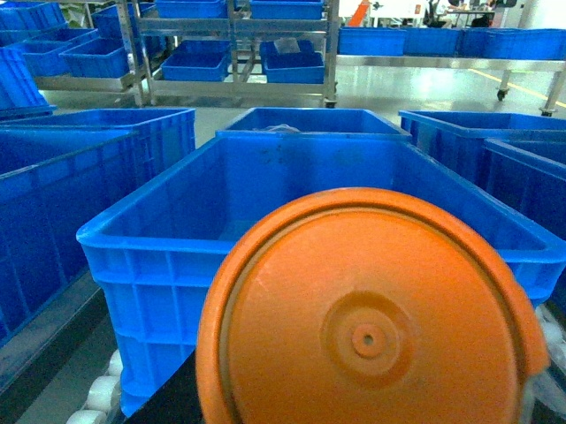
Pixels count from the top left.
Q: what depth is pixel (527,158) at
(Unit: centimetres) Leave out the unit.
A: 50.5
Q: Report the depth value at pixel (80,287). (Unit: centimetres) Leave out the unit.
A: 42.5
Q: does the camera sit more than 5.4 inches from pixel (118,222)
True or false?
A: true
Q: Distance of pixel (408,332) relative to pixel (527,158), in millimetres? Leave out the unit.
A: 541
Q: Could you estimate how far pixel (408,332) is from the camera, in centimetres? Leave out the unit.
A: 8.0
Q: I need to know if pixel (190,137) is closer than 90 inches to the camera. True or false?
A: true
